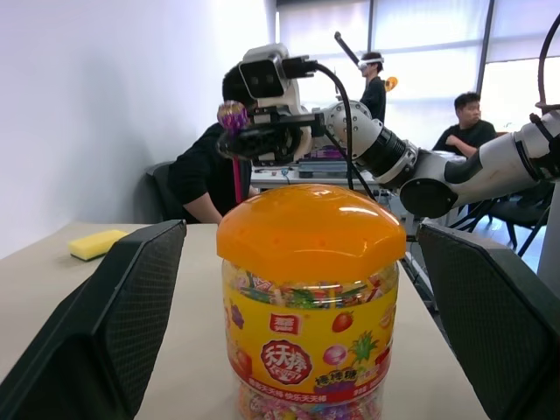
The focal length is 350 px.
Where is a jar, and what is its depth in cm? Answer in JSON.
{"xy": [309, 323], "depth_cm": 21.5}
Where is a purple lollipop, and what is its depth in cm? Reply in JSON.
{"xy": [233, 114], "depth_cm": 30.9}
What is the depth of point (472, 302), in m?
0.074
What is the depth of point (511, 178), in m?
0.370
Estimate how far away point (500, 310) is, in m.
0.066
